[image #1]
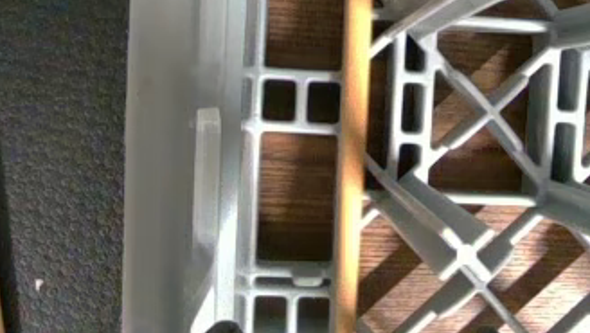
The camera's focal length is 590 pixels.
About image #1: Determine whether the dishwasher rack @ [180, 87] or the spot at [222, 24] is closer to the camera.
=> The dishwasher rack @ [180, 87].
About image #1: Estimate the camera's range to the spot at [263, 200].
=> 7.4 inches.
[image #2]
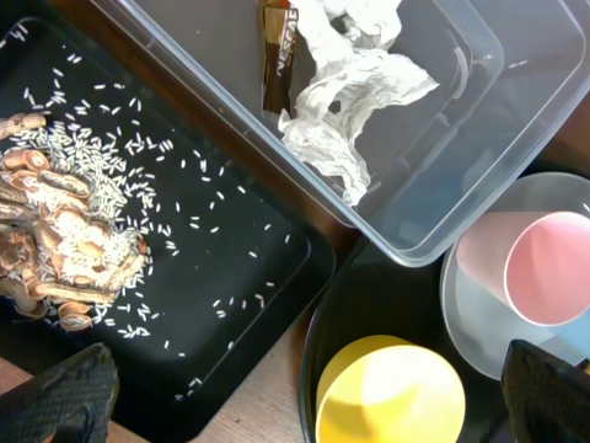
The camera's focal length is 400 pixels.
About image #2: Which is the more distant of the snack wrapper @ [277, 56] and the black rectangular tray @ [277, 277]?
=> The black rectangular tray.
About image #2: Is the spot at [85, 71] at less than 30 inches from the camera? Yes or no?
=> Yes.
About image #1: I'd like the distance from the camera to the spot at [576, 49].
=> 6.6 inches.
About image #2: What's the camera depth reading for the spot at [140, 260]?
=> 11.6 inches.
